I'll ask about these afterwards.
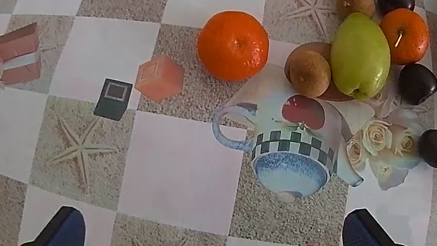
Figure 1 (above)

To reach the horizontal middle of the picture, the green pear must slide left.
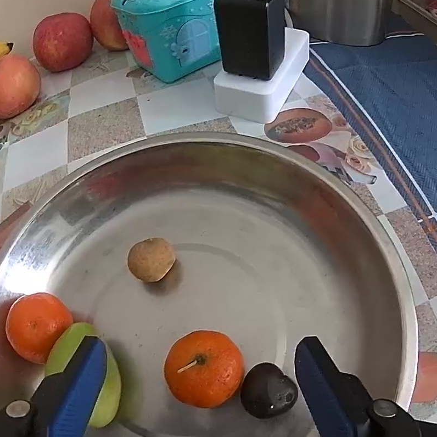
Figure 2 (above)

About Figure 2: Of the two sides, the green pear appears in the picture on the left.
